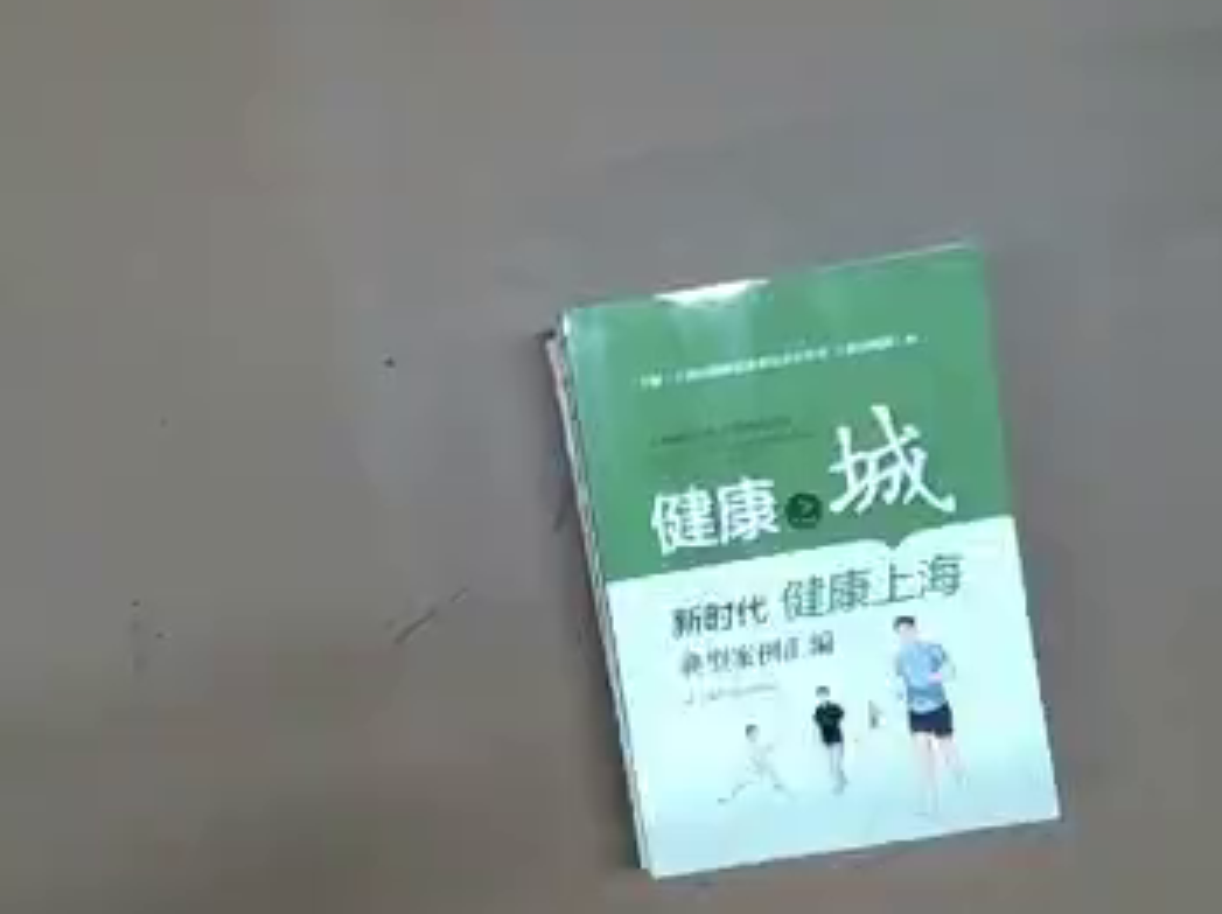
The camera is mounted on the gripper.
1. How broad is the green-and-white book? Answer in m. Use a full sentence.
The green-and-white book is roughly 0.177 m across.
